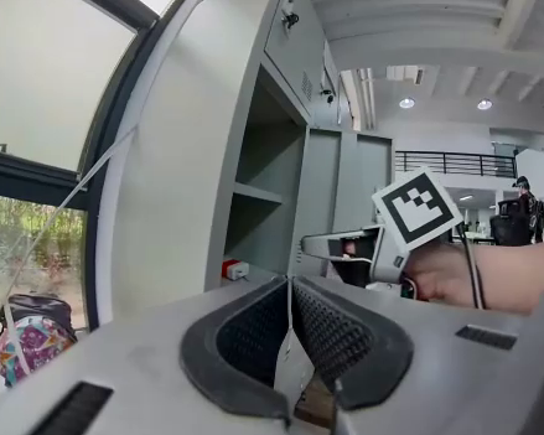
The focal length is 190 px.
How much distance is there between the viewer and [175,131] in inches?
12.04

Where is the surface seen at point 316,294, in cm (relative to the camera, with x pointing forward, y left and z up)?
(9.1, -2.2, -3.9)

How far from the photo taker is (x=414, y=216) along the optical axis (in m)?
0.146

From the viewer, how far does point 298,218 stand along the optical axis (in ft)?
1.576

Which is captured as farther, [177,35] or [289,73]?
[177,35]

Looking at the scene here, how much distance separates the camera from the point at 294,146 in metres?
0.504

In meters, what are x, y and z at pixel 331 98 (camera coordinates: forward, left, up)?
(0.512, -0.193, 0.384)

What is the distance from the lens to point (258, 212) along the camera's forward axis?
21.92 inches

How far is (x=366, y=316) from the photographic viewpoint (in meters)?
0.066

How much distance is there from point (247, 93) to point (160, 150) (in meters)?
0.213

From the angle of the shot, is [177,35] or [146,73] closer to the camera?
[177,35]

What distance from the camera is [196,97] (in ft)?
0.922

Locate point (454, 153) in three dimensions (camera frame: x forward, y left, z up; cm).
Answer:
(415.3, -575.7, 180.4)

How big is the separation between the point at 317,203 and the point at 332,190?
0.053 meters

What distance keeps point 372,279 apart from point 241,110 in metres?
0.274

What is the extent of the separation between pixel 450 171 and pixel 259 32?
7.402m

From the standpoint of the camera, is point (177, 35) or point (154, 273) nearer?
point (154, 273)

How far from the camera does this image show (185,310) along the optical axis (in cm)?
7.6

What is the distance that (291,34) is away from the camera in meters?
0.318

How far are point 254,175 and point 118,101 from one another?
25.37 inches

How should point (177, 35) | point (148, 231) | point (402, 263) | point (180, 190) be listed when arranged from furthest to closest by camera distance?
point (177, 35) → point (148, 231) → point (180, 190) → point (402, 263)

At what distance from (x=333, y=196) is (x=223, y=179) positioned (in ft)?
1.036

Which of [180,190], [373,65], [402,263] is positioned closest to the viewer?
[402,263]
